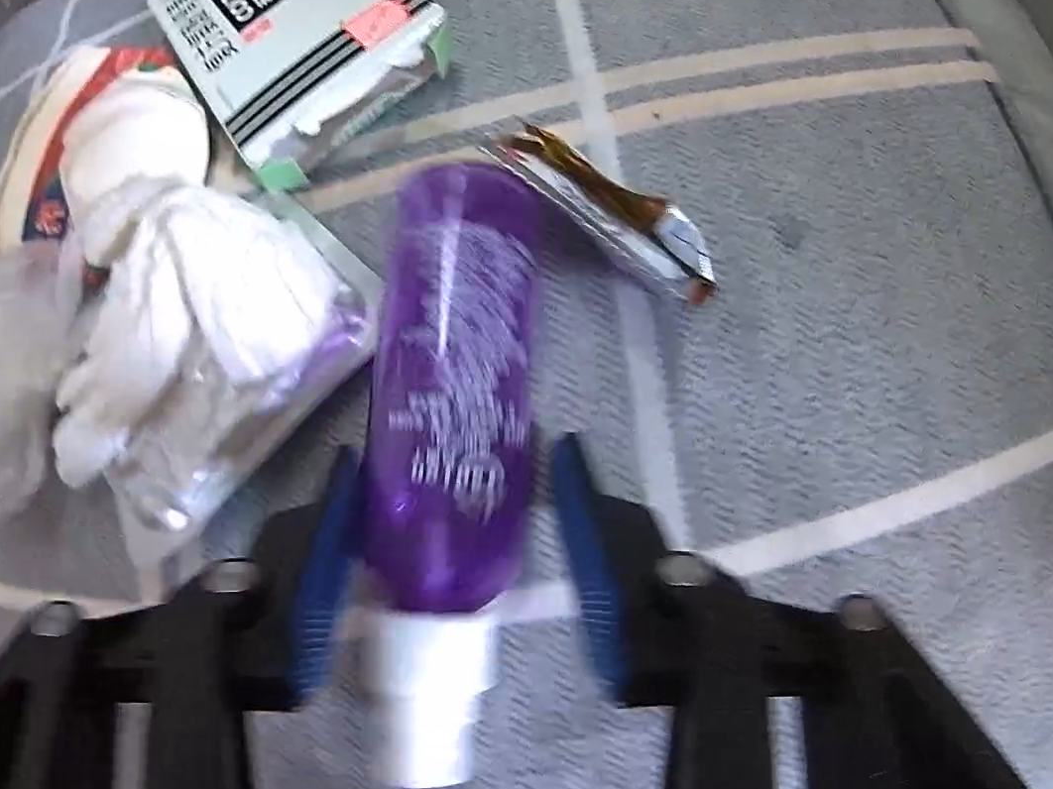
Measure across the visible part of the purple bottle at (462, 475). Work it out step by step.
Real span ≈ 3.0 cm
Edges: (366, 474), (531, 477)
Span in pixels = √((531 - 366)² + (477 - 474)²) = 165 px
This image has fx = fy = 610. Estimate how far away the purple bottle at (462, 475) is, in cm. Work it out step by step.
Depth = focal length × real span / span in pixels = 610 × 3.0 / 165 = 11.1 cm
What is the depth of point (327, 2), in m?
0.170
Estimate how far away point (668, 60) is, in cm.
15.7
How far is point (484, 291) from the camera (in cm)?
11.6
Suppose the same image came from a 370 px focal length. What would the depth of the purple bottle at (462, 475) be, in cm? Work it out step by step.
Depth = focal length × real span / span in pixels = 370 × 3.0 / 165 = 6.7 cm
